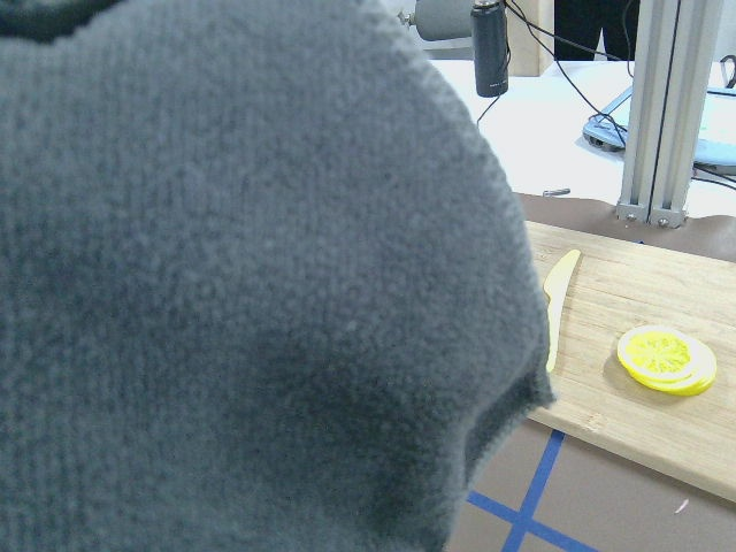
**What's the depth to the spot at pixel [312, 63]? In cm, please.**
Around 6.8 centimetres.

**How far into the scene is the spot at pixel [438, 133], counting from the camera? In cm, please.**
It's 7.5 centimetres away.

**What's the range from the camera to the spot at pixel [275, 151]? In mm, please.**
The spot at pixel [275, 151] sits about 70 millimetres away.

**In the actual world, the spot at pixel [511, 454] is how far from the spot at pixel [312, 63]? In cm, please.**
Roughly 41.6 centimetres in a straight line.

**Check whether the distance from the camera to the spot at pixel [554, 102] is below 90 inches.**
Yes.

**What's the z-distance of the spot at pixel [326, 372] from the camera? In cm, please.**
Looks like 7.6 centimetres.

